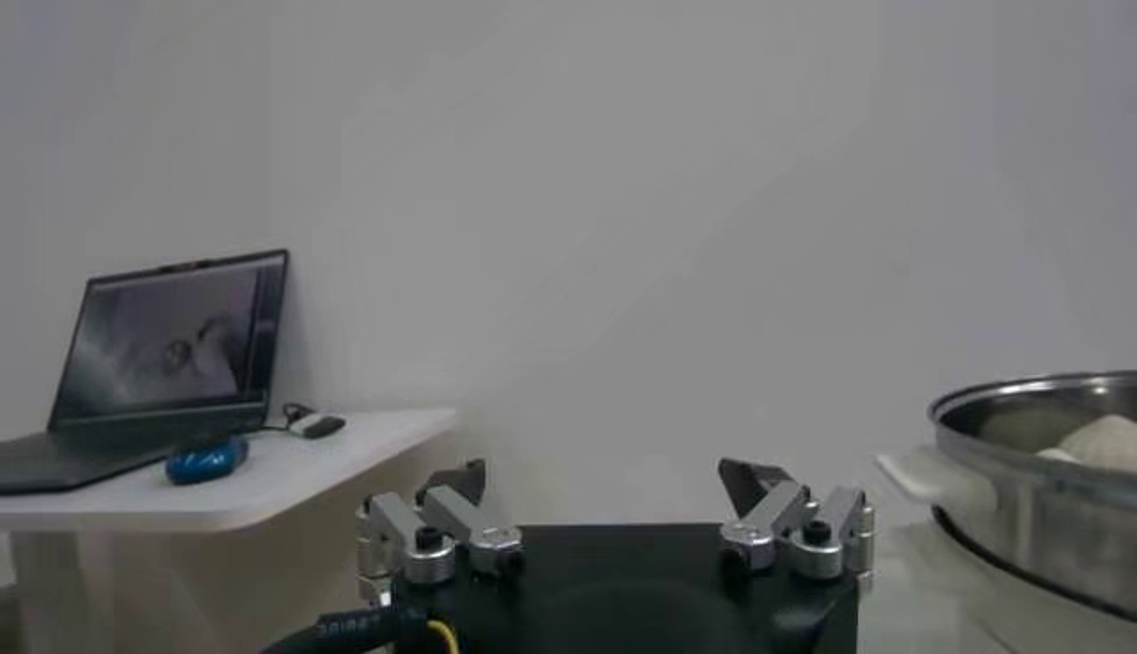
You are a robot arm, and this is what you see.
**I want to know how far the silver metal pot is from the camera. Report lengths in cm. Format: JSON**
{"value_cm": 28.1}

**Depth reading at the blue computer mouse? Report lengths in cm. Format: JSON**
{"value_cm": 48.3}

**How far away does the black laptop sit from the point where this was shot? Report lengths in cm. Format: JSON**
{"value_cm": 79.7}

